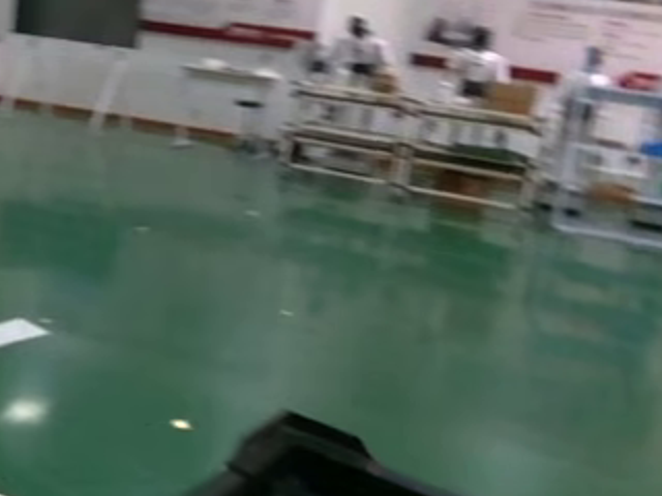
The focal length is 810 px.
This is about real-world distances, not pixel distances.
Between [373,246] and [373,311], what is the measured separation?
4.506ft

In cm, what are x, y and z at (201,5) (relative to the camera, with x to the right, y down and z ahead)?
(-125.9, -235.9, 774.4)

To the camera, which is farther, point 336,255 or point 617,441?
point 336,255

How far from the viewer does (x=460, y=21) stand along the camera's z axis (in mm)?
7131

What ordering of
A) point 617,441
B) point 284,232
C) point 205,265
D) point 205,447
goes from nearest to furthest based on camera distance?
1. point 205,447
2. point 617,441
3. point 205,265
4. point 284,232

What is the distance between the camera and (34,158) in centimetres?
640.1

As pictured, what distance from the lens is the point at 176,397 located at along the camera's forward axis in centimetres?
263.2

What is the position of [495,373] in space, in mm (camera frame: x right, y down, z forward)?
(656, 505, 3369)

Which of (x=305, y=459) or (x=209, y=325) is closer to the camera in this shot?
(x=305, y=459)

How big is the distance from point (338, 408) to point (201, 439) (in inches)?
21.98

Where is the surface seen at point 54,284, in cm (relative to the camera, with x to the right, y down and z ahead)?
(-125.2, 16.4, 357.5)

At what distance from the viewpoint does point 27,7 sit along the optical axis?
771.8 centimetres

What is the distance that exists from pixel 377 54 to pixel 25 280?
423.8 cm

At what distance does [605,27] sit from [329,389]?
5.021 m

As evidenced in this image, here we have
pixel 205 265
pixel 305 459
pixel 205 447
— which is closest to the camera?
pixel 305 459

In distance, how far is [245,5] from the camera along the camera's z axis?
7.651 m

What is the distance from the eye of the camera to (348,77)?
709.9 centimetres

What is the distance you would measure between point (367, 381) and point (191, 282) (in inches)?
49.54

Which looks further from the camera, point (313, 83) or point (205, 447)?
point (313, 83)

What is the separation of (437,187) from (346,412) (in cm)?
437.1

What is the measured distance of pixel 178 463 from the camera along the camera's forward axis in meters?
2.212

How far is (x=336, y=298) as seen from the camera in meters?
4.055

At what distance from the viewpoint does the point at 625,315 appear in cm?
460.0
